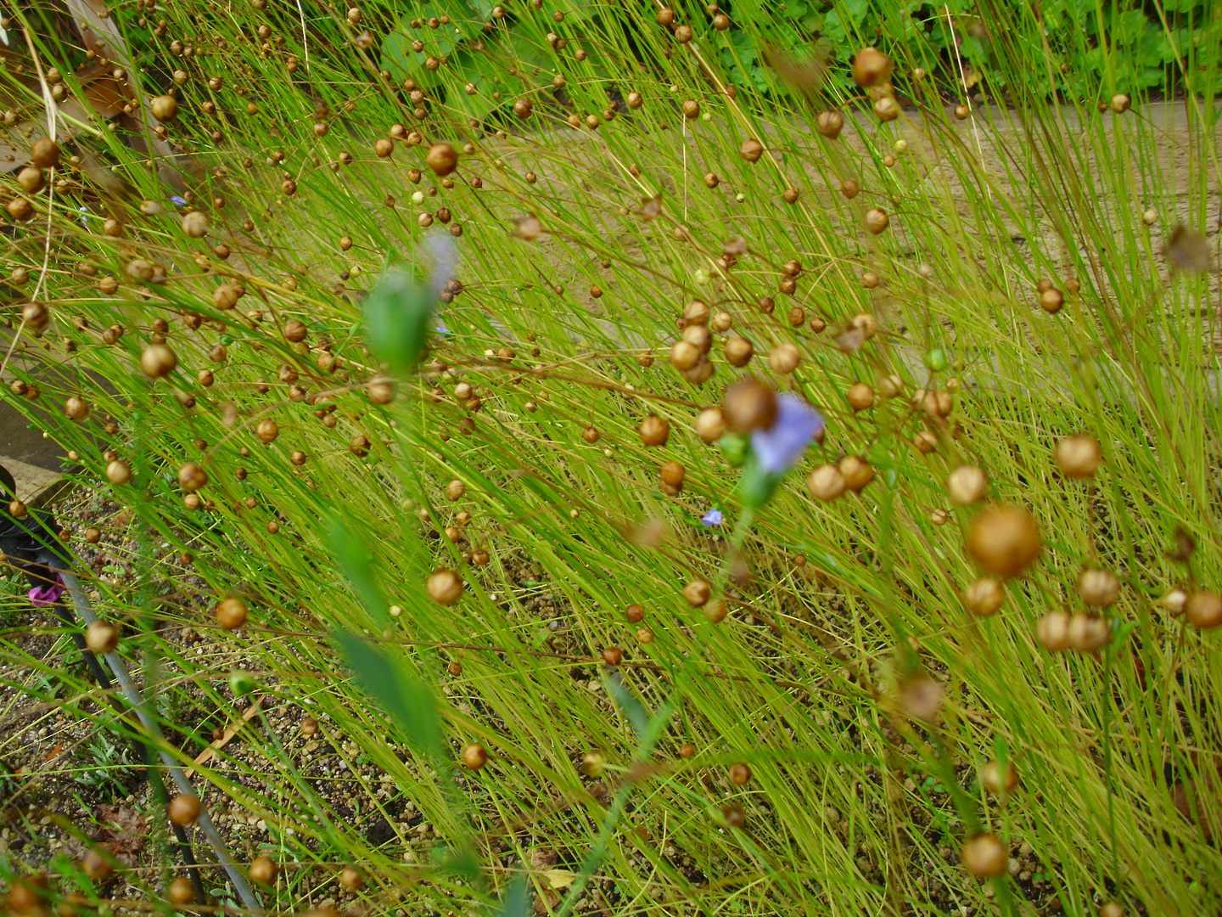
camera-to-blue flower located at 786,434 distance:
11 centimetres
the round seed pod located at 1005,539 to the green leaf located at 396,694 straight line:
6 centimetres
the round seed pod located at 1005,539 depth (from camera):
11 centimetres
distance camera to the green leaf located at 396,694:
10 centimetres
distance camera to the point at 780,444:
11 centimetres
